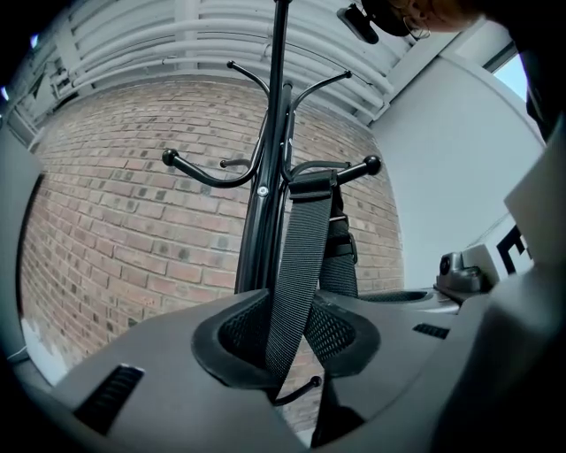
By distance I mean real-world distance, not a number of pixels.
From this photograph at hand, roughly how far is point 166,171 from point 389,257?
3.792 ft

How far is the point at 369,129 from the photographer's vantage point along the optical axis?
1.05 metres

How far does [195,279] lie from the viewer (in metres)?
0.35

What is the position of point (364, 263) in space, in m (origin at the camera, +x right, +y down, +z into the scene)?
(0.392, 0.181, 0.564)

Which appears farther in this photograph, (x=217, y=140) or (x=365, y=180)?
(x=365, y=180)

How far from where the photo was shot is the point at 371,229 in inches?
25.05

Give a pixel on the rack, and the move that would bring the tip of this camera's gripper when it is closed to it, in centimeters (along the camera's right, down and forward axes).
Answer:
(266, 231), offset (-2.3, -4.7, 1.9)

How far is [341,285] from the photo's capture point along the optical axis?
0.12 metres

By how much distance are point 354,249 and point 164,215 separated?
529 millimetres

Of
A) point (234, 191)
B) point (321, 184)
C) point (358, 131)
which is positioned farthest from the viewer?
point (358, 131)

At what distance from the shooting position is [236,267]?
0.40 metres

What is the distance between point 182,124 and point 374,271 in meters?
1.19

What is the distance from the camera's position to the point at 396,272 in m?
0.63

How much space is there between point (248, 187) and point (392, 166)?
45.12 inches

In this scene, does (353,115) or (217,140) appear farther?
(353,115)

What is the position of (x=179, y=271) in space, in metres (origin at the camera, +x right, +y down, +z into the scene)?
(-0.317, 0.143, 0.342)

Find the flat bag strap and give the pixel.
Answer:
(305, 257)

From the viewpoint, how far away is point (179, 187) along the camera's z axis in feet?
1.32

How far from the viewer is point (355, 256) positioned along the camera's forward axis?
11.9 centimetres

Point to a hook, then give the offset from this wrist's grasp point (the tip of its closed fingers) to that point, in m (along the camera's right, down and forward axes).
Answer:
[354, 169], offset (0.069, -0.113, 0.017)
